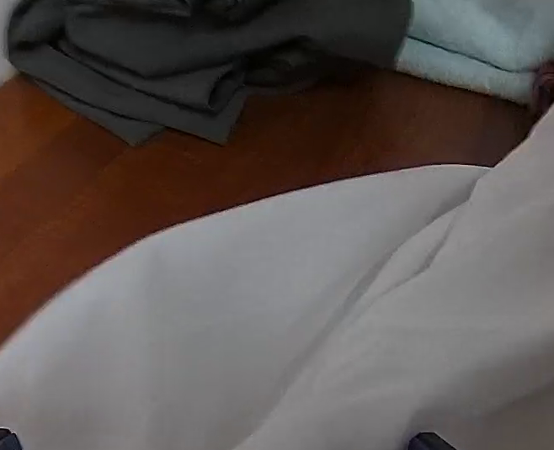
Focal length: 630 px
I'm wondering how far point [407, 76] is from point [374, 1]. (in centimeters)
8.6
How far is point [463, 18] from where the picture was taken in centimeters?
43.0
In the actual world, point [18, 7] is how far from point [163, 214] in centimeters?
20.5
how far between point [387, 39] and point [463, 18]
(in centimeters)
10.0
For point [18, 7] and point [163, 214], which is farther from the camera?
point [18, 7]
